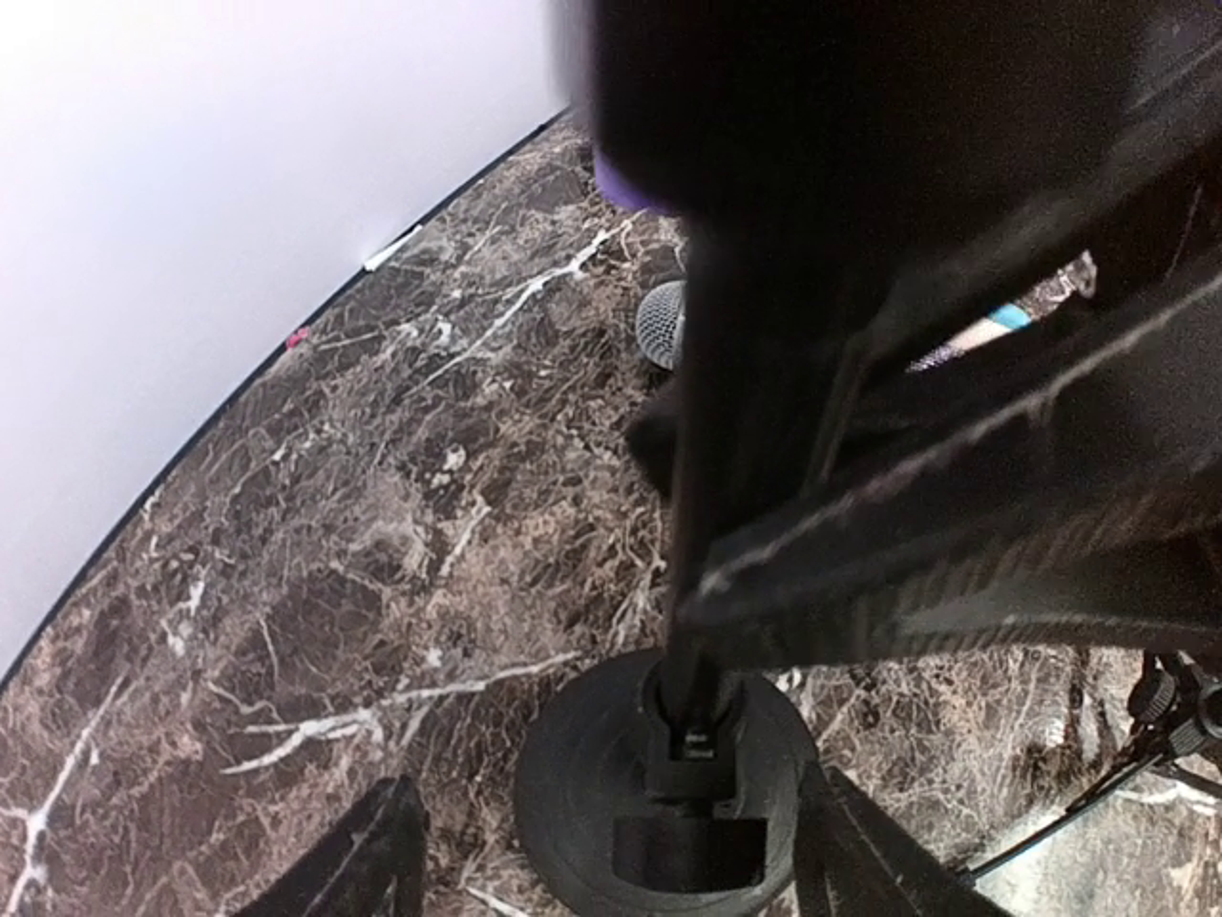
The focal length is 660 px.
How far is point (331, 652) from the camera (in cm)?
27.2
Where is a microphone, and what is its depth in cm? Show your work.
Location: (659, 314)
Edge pixels: (658, 365), (661, 285)
Span in pixels = √((661 - 658)² + (365 - 285)²) = 80 px
True span ≈ 4.3 cm
Distance = focal length × true span / span in pixels = 660 × 4.3 / 80 = 35.5 cm
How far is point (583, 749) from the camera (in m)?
0.219
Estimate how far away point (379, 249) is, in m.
0.502
